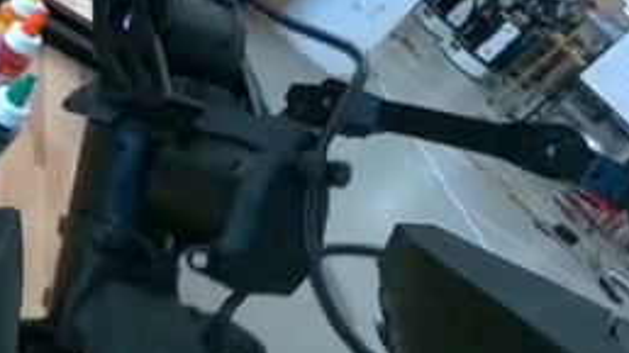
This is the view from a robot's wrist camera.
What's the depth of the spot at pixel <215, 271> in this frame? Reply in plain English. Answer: The camera sees the spot at pixel <215, 271> at a depth of 328 millimeters.
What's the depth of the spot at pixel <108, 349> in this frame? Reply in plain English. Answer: The camera sees the spot at pixel <108, 349> at a depth of 330 millimeters.
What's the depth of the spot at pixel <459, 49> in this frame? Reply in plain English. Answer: The camera sees the spot at pixel <459, 49> at a depth of 5324 millimeters.
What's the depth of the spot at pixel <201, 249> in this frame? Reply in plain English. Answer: The camera sees the spot at pixel <201, 249> at a depth of 348 millimeters.
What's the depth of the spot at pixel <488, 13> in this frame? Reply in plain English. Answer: The camera sees the spot at pixel <488, 13> at a depth of 5293 millimeters.
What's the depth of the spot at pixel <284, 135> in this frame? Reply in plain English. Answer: The camera sees the spot at pixel <284, 135> at a depth of 329 millimeters.
